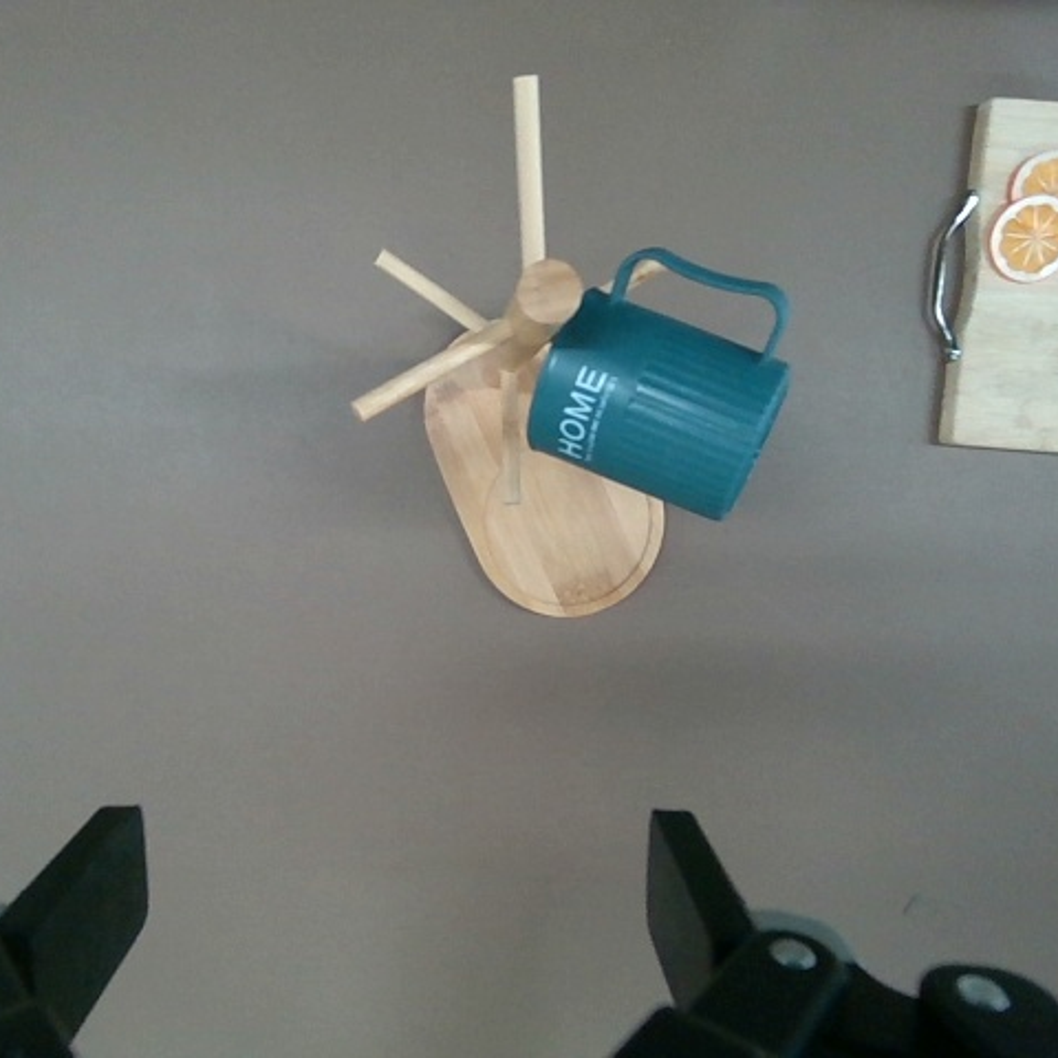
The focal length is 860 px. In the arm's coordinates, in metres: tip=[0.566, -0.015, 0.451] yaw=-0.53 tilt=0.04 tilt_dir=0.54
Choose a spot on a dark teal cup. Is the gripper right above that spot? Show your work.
Dark teal cup: at (651, 402)
Spot straight below the gripper: (423, 593)
Gap right in the picture ~ 0.103 m
Gap up in the picture ~ 0.108 m
Picture right, in the arm's axes = (cos(yaw), sin(yaw)) = (cos(-0.53), sin(-0.53)) = (0.863, -0.506)
Picture up, in the arm's axes = (-sin(yaw), cos(yaw)) = (0.506, 0.863)
Move = gap right * picture right + gap up * picture up = 0.103 * (0.863, -0.506) + 0.108 * (0.506, 0.863) = (0.144, 0.041) m
Target = tip + move = (0.566, -0.015) + (0.144, 0.041) = (0.710, 0.026) m
Distance to move = sqrt(0.144**2 + 0.041**2) = 0.150 m
Lined up (within 0.02 m)? 0.150 >= 0.02, so no
